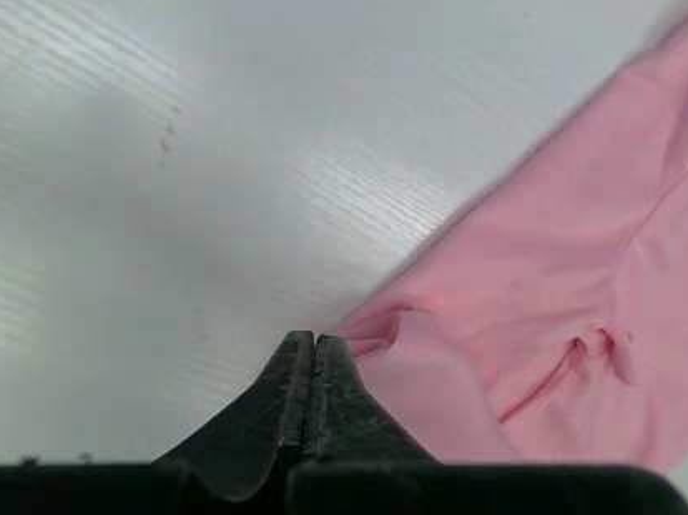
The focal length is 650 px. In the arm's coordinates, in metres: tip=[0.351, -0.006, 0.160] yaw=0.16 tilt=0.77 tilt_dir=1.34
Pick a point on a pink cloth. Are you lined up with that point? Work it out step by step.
Pink cloth: pixel (600, 309)
Where the gripper would land if lowered straight down: (214, 249)
Gap right in the picture ≈ 0.205 m
Gap up in the picture ≈ -0.044 m
Picture right, in the arm's axes = (cos(yaw), sin(yaw)) = (cos(0.16), sin(0.16)) = (0.987, 0.159)
Picture up, in the arm's axes = (-sin(yaw), cos(yaw)) = (-0.159, 0.987)
Move = gap right × picture right + gap up × picture up = 0.205 × (0.987, 0.159) + (-0.044) × (-0.159, 0.987) = (0.209, -0.011) m
New position = tip + move = (0.351, -0.006) + (0.209, -0.011) = (0.560, -0.017) m
Distance to move = √(0.209² + (-0.011)²) = 0.209 m
Lined up (within 0.02 m)? 0.209 ≥ 0.02, so no
